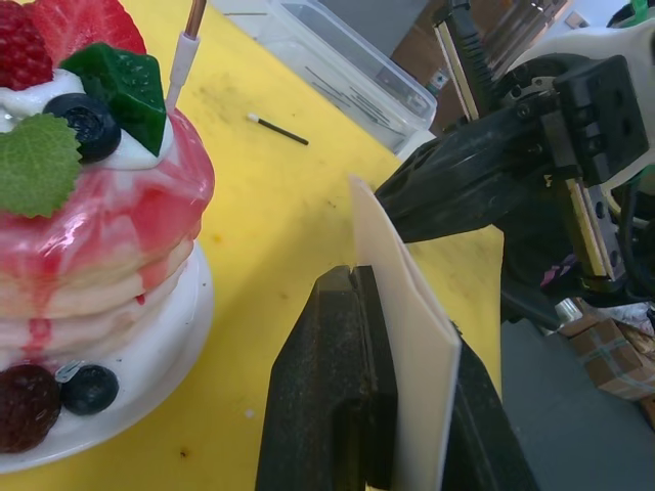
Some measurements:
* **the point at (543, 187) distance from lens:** 124 mm
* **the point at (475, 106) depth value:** 138 mm
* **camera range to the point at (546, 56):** 145 mm
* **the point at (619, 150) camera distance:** 123 mm
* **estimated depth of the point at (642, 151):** 127 mm
